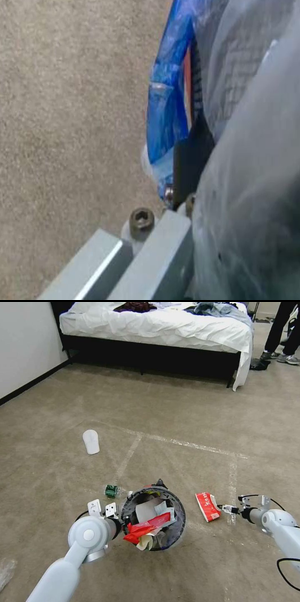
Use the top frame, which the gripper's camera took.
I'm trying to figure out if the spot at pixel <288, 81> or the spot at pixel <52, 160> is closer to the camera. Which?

The spot at pixel <288, 81>.

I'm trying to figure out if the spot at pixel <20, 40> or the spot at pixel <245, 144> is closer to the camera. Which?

The spot at pixel <245, 144>.

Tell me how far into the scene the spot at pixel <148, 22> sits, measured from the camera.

~0.331m.

